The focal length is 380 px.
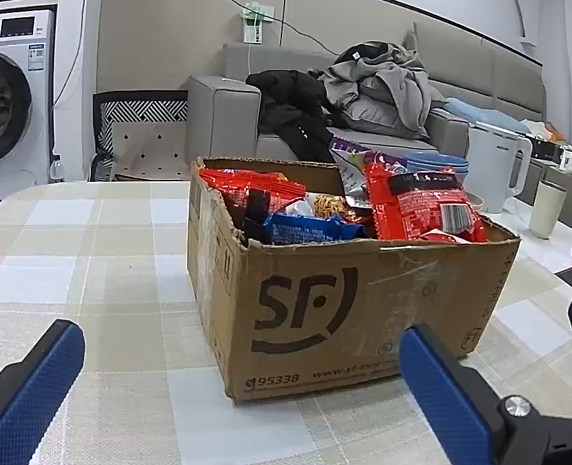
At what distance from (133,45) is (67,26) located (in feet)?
2.021

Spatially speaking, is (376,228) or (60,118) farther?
(60,118)

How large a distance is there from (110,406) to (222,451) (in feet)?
0.246

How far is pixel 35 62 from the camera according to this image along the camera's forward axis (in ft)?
4.386

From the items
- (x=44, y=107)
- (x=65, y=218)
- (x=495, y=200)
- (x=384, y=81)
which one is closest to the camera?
(x=65, y=218)

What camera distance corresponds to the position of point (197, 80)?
1.878m

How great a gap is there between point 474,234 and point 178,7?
2286 millimetres

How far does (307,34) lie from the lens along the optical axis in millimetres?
2249

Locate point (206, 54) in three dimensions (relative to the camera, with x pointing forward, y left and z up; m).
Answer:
(2.110, 0.474, 1.097)

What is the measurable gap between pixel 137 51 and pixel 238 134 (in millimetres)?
1021

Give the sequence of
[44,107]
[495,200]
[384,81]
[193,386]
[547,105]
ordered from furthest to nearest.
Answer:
[547,105], [384,81], [44,107], [495,200], [193,386]

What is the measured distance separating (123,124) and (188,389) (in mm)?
2241

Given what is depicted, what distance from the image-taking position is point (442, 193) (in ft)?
0.932

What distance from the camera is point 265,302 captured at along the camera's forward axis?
199 millimetres

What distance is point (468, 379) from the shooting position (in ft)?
0.252

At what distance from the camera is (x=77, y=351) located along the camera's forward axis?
3.61 inches

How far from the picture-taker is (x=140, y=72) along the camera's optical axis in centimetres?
202.3

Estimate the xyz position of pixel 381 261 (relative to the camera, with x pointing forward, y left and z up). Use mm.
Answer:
(211, -55, -17)

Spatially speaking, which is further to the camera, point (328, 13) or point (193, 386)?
point (328, 13)

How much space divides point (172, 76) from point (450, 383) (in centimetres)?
236.8

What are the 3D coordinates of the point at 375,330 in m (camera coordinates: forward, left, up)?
(0.233, -0.058, -0.063)

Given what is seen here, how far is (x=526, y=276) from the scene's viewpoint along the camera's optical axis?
42.7 centimetres
